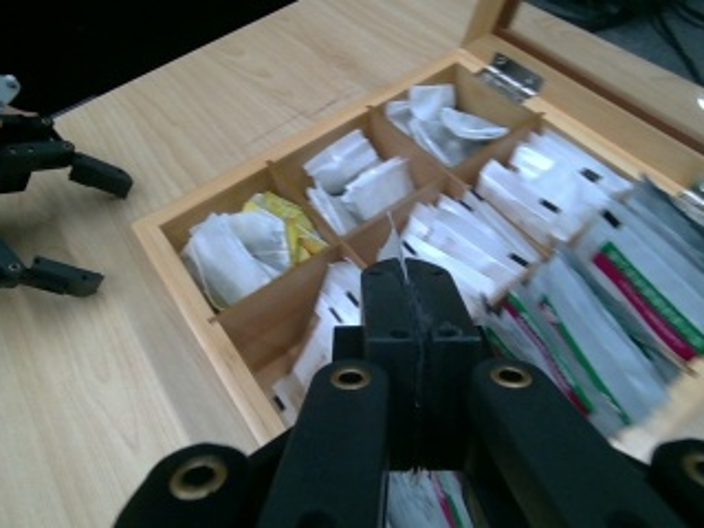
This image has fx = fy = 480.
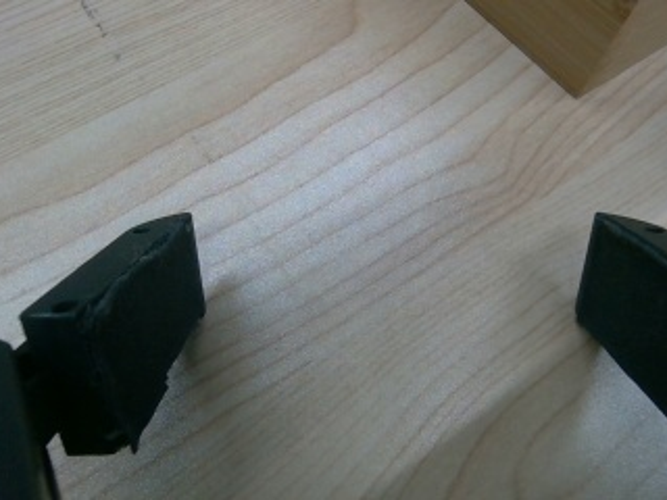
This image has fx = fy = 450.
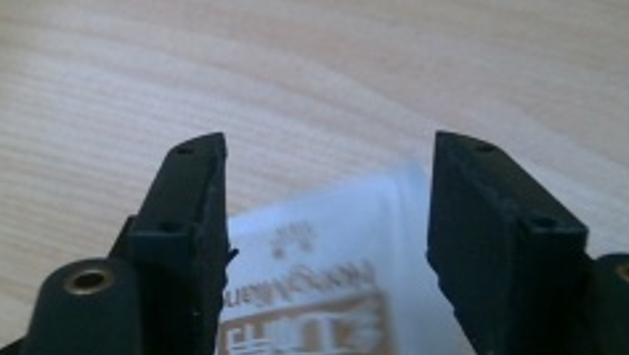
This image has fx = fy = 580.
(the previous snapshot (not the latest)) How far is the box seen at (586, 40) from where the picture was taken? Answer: 11.1 cm
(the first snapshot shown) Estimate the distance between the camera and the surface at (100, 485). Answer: 25.3 cm
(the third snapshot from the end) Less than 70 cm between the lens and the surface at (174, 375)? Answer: yes
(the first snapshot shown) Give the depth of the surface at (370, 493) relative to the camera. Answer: 5.0 cm
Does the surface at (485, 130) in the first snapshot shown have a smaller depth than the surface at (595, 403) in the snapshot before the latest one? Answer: no
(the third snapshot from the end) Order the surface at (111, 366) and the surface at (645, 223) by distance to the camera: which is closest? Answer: the surface at (645, 223)
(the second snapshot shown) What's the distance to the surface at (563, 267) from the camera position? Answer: 10.3 cm
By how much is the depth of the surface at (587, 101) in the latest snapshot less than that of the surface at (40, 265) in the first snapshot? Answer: 11.9 cm
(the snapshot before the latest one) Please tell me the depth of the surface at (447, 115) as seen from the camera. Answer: 12.1 cm
